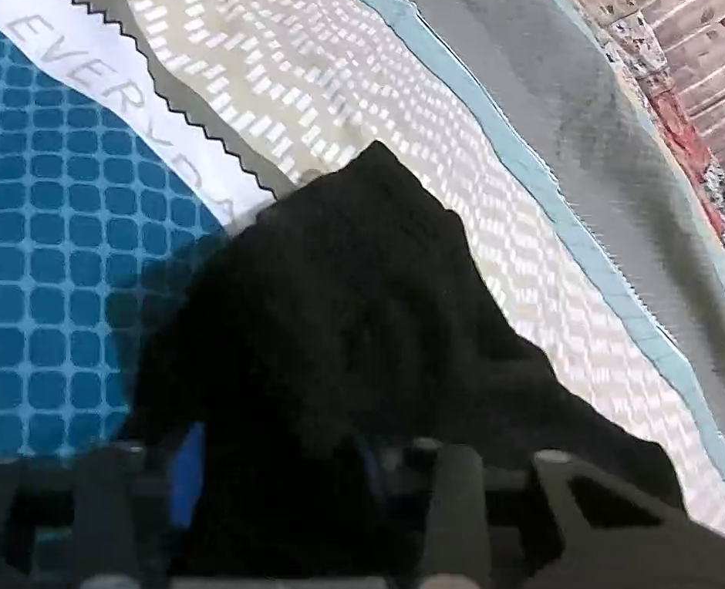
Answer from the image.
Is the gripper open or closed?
The gripper looks open, with its dark fingers spread apart along the bottom edge.
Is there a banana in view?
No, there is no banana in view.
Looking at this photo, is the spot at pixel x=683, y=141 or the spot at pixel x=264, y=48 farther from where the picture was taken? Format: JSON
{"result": "spot at pixel x=683, y=141"}
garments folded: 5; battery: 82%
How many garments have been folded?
5 garments have been folded.
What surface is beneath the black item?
It is a patterned fabric surface, like bedding, with blue, white, beige and gray sections.
